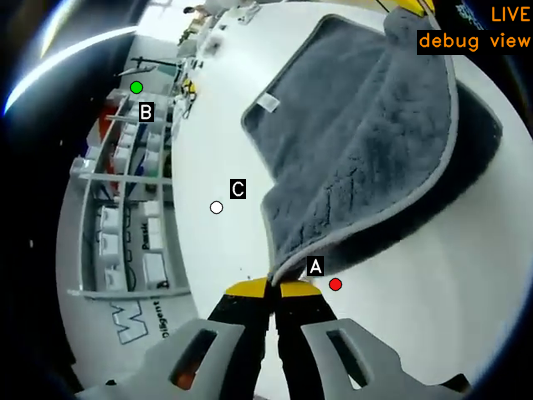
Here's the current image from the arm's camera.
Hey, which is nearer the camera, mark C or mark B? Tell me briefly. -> Closer: mark C
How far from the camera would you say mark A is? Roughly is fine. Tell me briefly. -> 22 cm or so.
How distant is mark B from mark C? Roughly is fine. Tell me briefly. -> It's about 569 cm.
